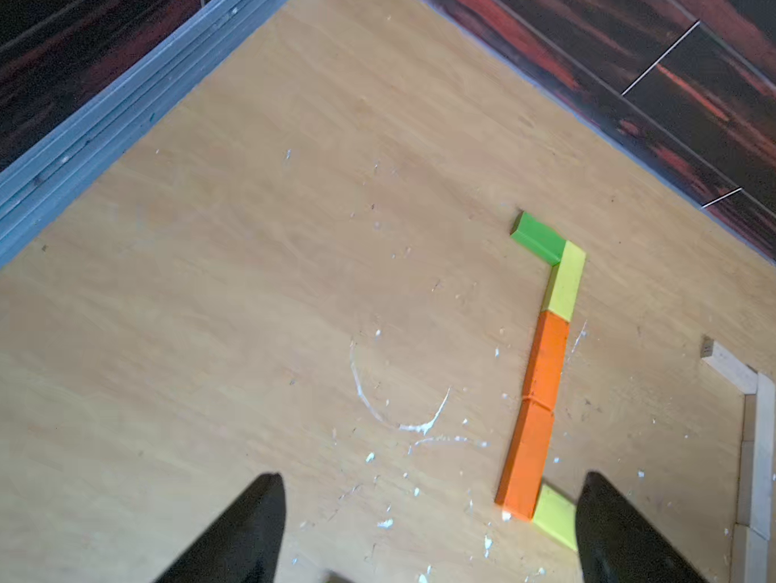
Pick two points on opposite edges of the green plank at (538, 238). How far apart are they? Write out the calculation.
Real size ≈ 6.3 cm
Edge pixels: (515, 221), (562, 255)
Size in pixels = √((562 - 515)² + (255 - 221)²) = 58 px
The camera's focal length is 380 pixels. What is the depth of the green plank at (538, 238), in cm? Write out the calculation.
Distance from the camera = focal length × real size / size in pixels = 380 × 6.3 / 58 = 41.3 cm
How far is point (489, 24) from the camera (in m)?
0.497
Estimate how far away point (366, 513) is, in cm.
28.8
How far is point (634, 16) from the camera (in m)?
0.433
